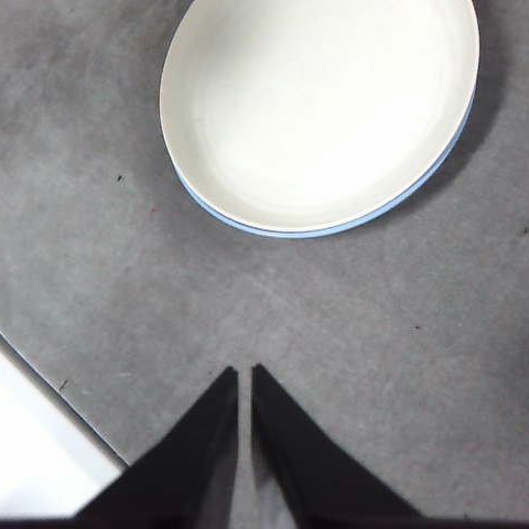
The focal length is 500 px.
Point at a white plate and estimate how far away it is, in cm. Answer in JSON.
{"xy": [311, 110], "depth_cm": 33.6}
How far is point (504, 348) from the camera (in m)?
0.265
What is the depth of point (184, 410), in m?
0.322
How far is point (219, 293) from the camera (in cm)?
33.3
